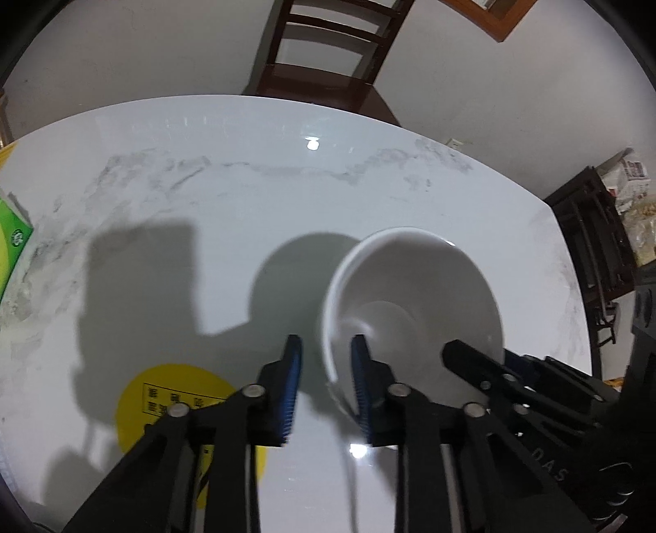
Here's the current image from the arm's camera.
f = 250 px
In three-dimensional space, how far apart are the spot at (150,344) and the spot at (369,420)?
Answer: 13.2 centimeters.
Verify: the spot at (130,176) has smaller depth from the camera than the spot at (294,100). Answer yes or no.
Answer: Yes.
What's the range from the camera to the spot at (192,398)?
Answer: 12.0 centimeters.
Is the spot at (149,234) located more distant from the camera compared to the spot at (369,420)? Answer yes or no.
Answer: Yes.
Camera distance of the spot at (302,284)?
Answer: 16.6 centimeters.
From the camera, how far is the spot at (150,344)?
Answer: 12.2 centimeters.
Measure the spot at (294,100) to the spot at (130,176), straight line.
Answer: 47.2 centimeters.
